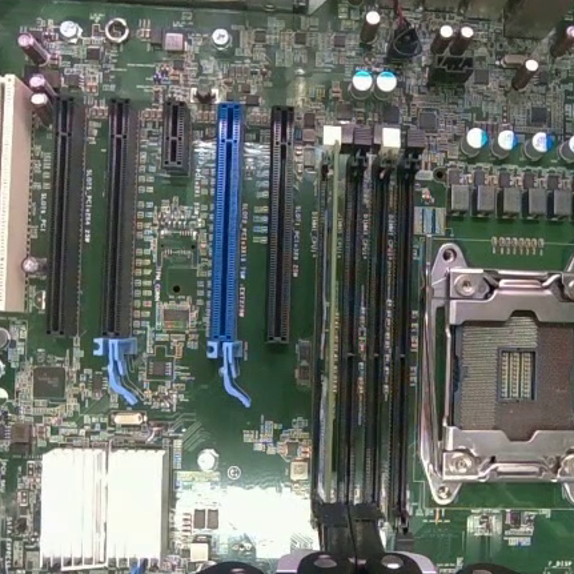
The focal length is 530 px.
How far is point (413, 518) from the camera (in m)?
0.207
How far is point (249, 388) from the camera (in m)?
0.205
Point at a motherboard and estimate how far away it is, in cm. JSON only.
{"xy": [275, 260], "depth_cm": 20.4}
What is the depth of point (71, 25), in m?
0.202
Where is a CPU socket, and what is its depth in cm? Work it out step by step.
Pixel: (520, 402)
Edges: (521, 272), (521, 481)
Apparent span = 481 − 272 = 209 px
Physical span ≈ 8.2 cm
Depth = focal length × physical span / apparent span = 530 × 8.2 / 209 = 20.8 cm
